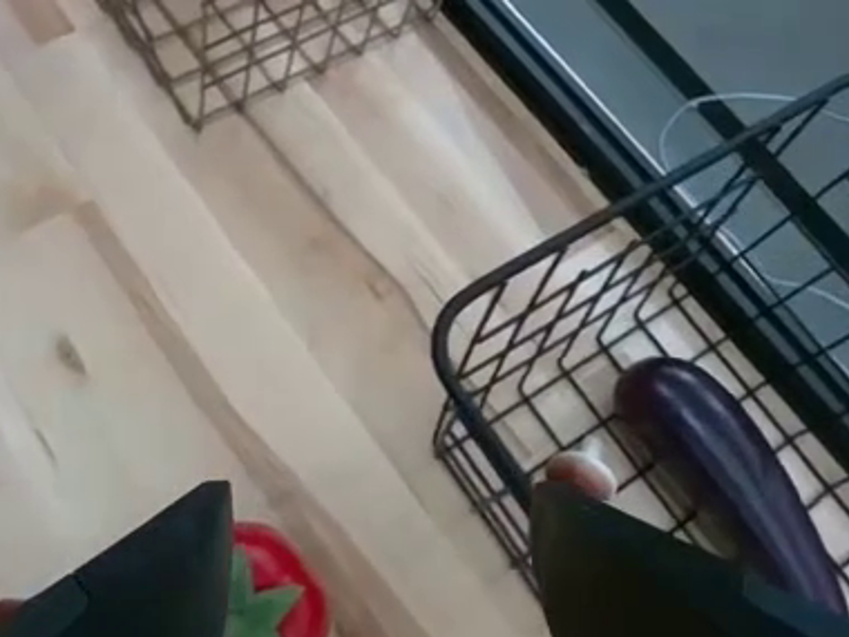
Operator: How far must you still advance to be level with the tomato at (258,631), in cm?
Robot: 9.6 cm
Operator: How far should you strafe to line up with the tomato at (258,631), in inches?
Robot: left 1.4 in
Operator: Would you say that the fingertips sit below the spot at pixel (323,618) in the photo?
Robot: no
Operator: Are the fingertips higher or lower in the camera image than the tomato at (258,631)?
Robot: higher
